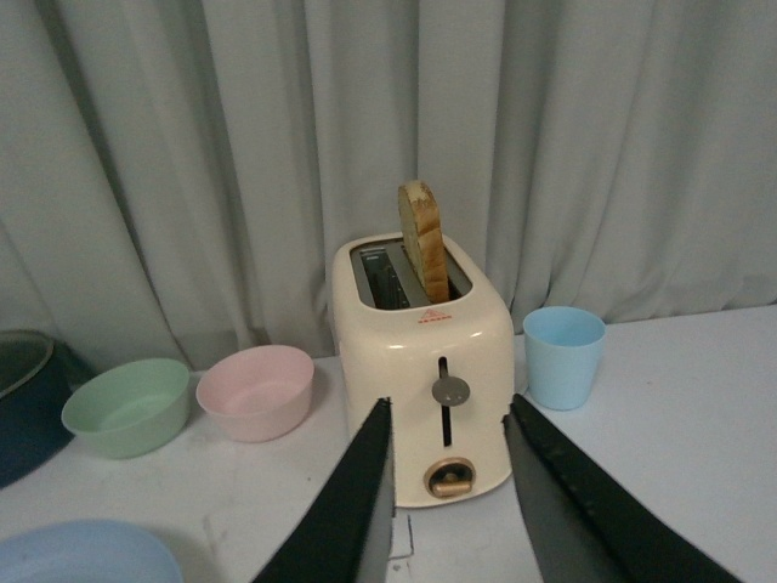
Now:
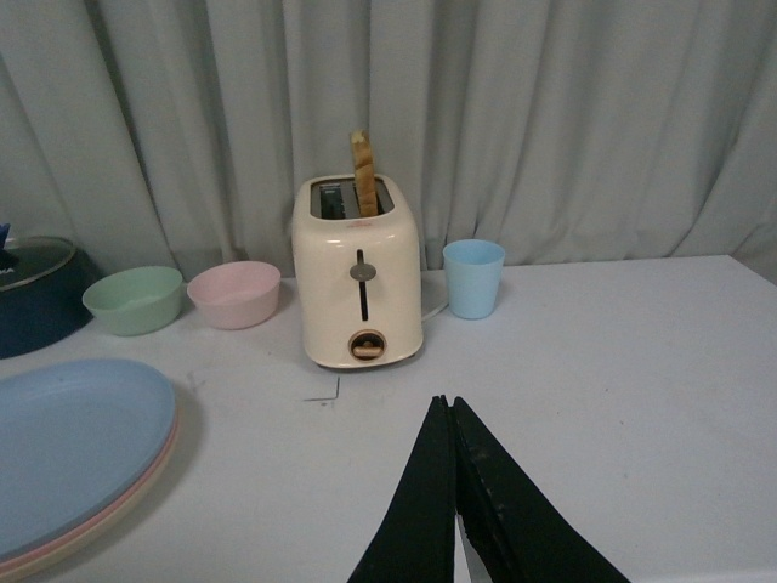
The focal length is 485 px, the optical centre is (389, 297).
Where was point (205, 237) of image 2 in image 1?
[216, 318]
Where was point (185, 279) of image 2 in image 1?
[193, 370]
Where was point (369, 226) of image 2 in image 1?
[446, 320]
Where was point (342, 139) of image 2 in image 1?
[384, 189]
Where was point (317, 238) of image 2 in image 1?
[379, 342]
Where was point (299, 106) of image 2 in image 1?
[330, 153]
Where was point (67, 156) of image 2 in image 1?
[37, 233]
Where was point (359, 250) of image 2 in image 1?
[442, 358]
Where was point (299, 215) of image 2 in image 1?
[344, 301]
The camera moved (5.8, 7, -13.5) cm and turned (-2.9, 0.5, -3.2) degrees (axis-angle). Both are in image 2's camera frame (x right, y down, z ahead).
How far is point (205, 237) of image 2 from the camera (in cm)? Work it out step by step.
In image 1: (216, 318)
Lens distortion: small
Without the rotation = (216, 318) rotated by (2.9, -0.5, 3.2) degrees = (211, 284)
Disparity in y = 284 - 237 = 47 px
Pixels from centre = 284 - 297 = -13 px
Depth = (focal length * move down - pixels from centre * move ahead) / disparity = (485 * 7 - (-13) * (-13.5)) / 47 = (3395 - 175.5) / 47 = 3219.5 / 47 = 68.5 cm
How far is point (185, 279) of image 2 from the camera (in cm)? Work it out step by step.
In image 1: (193, 370)
Lens distortion: small
Without the rotation = (193, 370) rotated by (2.9, -0.5, 3.2) degrees = (186, 334)
Disparity in y = 334 - 279 = 55 px
Pixels from centre = 334 - 297 = 37 px
Depth = (focal length * move down - pixels from centre * move ahead) / disparity = (485 * 7 - 37 * (-13.5)) / 55 = (3395 - (-499.5)) / 55 = 3894.5 / 55 = 70.8 cm
